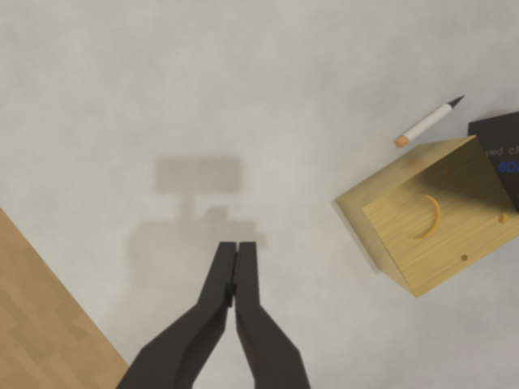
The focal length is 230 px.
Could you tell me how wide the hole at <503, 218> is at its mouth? 9 millimetres
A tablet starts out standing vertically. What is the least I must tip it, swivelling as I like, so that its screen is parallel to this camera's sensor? 84 deg
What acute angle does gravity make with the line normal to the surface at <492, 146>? 90 deg
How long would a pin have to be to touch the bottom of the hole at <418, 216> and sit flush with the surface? 4 millimetres
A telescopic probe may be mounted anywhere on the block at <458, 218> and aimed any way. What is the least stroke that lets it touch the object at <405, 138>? 9 millimetres
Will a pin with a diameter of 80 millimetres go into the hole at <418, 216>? nope
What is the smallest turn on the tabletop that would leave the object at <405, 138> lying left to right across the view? 37 deg
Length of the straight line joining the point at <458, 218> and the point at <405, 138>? 97 millimetres
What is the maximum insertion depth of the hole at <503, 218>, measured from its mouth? 3 millimetres
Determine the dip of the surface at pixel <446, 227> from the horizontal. 0 deg
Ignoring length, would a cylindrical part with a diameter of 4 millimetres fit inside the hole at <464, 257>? yep
